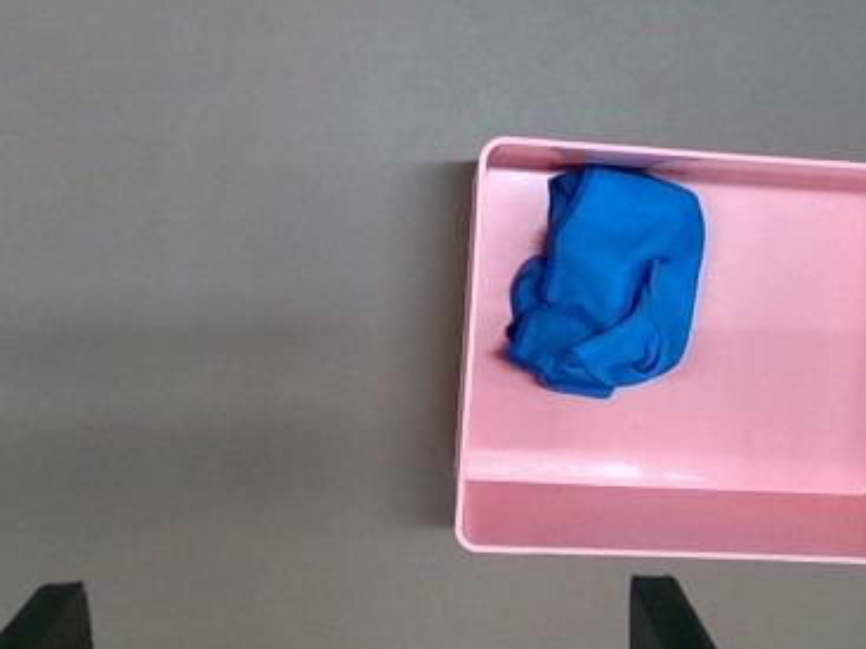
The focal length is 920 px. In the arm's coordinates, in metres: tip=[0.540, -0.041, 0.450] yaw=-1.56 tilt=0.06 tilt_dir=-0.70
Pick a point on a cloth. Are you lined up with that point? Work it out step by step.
Cloth: pixel (607, 300)
Spot straight below the gripper: (371, 305)
Gap right in the image ≈ 0.150 m
Gap up in the image ≈ 0.004 m
Image right, in the arm's axes = (cos(yaw), sin(yaw)) = (cos(-1.56), sin(-1.56)) = (0.011, -1.000)
Image up, in the arm's axes = (-sin(yaw), cos(yaw)) = (1.000, 0.011)
Move = gap right · image right + gap up · image up = 0.150 · (0.011, -1.000) + 0.004 · (1.000, 0.011) = (0.006, -0.150) m
Target = tip + move = (0.540, -0.041) + (0.006, -0.150) = (0.546, -0.191) m
Distance to move = √(0.006² + (-0.150)²) = 0.150 m
Lined up (within 0.02 m)? 0.150 ≥ 0.02, so no
